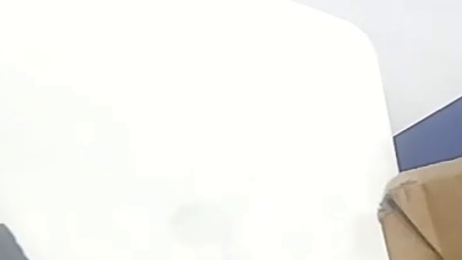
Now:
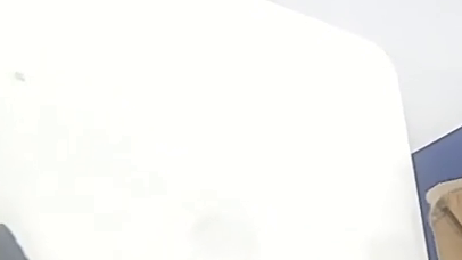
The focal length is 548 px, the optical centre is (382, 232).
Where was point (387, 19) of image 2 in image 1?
out of view
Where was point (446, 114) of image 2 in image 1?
[432, 94]
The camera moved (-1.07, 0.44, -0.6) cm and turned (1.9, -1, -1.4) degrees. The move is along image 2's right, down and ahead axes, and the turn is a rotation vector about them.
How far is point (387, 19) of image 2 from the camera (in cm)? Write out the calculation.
In image 1: out of view, so can't triangulate
Depth ≈ 207.1 cm
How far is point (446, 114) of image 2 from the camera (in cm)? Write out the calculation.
In image 1: (432, 94)
Lens distortion: small
With the camera's turn undone = (432, 94) rotated by (-1.9, 1, 1.4) degrees = (444, 114)
Shift in x = 444 − 446 = -2 px, too small to triangulate
Depth ≈ 215.5 cm
